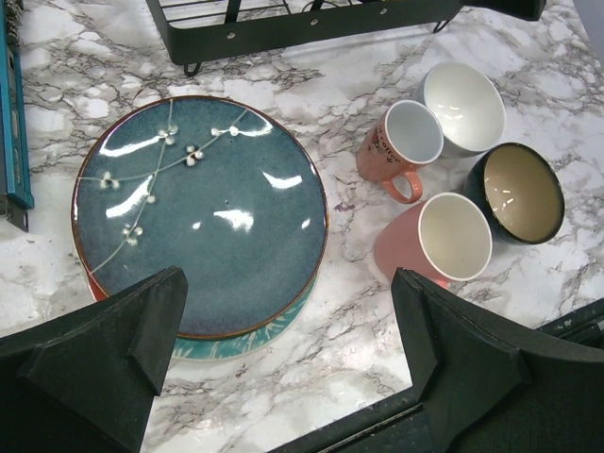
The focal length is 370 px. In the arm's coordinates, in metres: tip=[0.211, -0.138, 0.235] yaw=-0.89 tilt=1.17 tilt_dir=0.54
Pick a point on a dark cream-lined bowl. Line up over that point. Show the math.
Dark cream-lined bowl: at (512, 184)
Where the gripper would land: (231, 308)
Error right in the picture: about 0.346 m
Error up in the picture: about 0.163 m
Picture right, in the arm's axes = (cos(yaw), sin(yaw)) = (cos(-0.89), sin(-0.89)) = (0.629, -0.777)
Picture up, in the arm's axes = (-sin(yaw), cos(yaw)) = (0.777, 0.629)
Move = error right * picture right + error up * picture up = 0.346 * (0.629, -0.777) + 0.163 * (0.777, 0.629) = (0.344, -0.166) m
Target = tip + move = (0.211, -0.138) + (0.344, -0.166) = (0.555, -0.304) m
Length of the move = sqrt(0.344^2 + (-0.166)^2) = 0.382 m
Already lined up (within 0.02 m)? 0.382 >= 0.02, so no
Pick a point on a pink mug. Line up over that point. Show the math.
Pink mug: at (439, 240)
Where the gripper would land: (231, 308)
Error right in the picture: about 0.217 m
Error up in the picture: about 0.077 m
Picture right, in the arm's axes = (cos(yaw), sin(yaw)) = (cos(-0.89), sin(-0.89)) = (0.629, -0.777)
Picture up, in the arm's axes = (-sin(yaw), cos(yaw)) = (0.777, 0.629)
Move = error right * picture right + error up * picture up = 0.217 * (0.629, -0.777) + 0.077 * (0.777, 0.629) = (0.196, -0.120) m
Target = tip + move = (0.211, -0.138) + (0.196, -0.120) = (0.407, -0.258) m
Length of the move = sqrt(0.196^2 + (-0.120)^2) = 0.230 m
Already lined up (within 0.02 m)? 0.230 >= 0.02, so no
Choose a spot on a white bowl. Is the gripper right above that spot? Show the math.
White bowl: at (462, 98)
Where the gripper would land: (231, 308)
Error right in the picture: about 0.280 m
Error up in the picture: about 0.271 m
Picture right, in the arm's axes = (cos(yaw), sin(yaw)) = (cos(-0.89), sin(-0.89)) = (0.629, -0.777)
Picture up, in the arm's axes = (-sin(yaw), cos(yaw)) = (0.777, 0.629)
Move = error right * picture right + error up * picture up = 0.280 * (0.629, -0.777) + 0.271 * (0.777, 0.629) = (0.387, -0.047) m
Target = tip + move = (0.211, -0.138) + (0.387, -0.047) = (0.598, -0.185) m
Length of the move = sqrt(0.387^2 + (-0.047)^2) = 0.390 m
Lined up (within 0.02 m)? 0.390 >= 0.02, so no
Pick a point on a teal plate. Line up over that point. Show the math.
Teal plate: at (195, 184)
Where the gripper would land: (231, 308)
Error right in the picture: about -0.037 m
Error up in the picture: about 0.110 m
Picture right, in the arm's axes = (cos(yaw), sin(yaw)) = (cos(-0.89), sin(-0.89)) = (0.629, -0.777)
Picture up, in the arm's axes = (-sin(yaw), cos(yaw)) = (0.777, 0.629)
Move = error right * picture right + error up * picture up = -0.037 * (0.629, -0.777) + 0.110 * (0.777, 0.629) = (0.062, 0.098) m
Target = tip + move = (0.211, -0.138) + (0.062, 0.098) = (0.273, -0.040) m
Length of the move = sqrt(0.062^2 + 0.098^2) = 0.116 m
Already lined up (within 0.02 m)? 0.116 >= 0.02, so no
